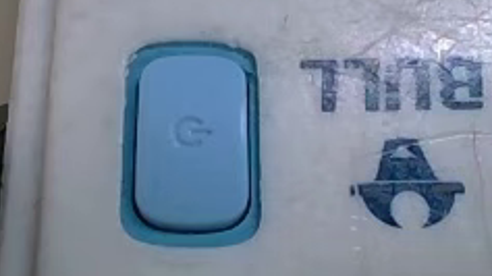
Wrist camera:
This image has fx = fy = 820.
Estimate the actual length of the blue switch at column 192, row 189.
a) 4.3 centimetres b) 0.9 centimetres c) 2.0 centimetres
c) 2.0 centimetres
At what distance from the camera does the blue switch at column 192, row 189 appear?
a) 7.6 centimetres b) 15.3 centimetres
a) 7.6 centimetres
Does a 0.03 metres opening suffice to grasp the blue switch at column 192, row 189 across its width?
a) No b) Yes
b) Yes
